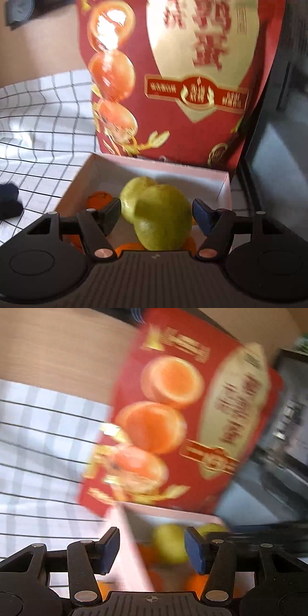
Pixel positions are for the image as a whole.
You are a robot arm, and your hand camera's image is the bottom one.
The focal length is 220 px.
**Question:** Depth estimate for the yellow fruit @ <170, 543>, please.
A) 0.283 meters
B) 0.579 meters
C) 1.183 meters
D) 0.139 meters
**Answer:** A) 0.283 meters

**Question:** For the surface at <1, 415> and the orange @ <195, 582>, how much farther from the camera is the first?
A) 0.018 meters
B) 0.029 meters
C) 0.074 meters
D) 0.046 meters
**Answer:** D) 0.046 meters

**Question:** Is it the case that the surface at <58, 484> is closer to the camera than the surface at <6, 477>?
A) Yes
B) No
**Answer:** B) No

**Question:** What's the depth to the surface at <100, 377>?
A) 0.332 meters
B) 0.171 meters
**Answer:** A) 0.332 meters

**Question:** Depth estimate for the surface at <47, 513>, please.
A) 0.065 meters
B) 0.031 meters
C) 0.138 meters
D) 0.293 meters
**Answer:** D) 0.293 meters

**Question:** Checking: how far is the surface at <60, 339> from my camera right now?
A) 0.274 meters
B) 0.536 meters
C) 0.140 meters
**Answer:** A) 0.274 meters

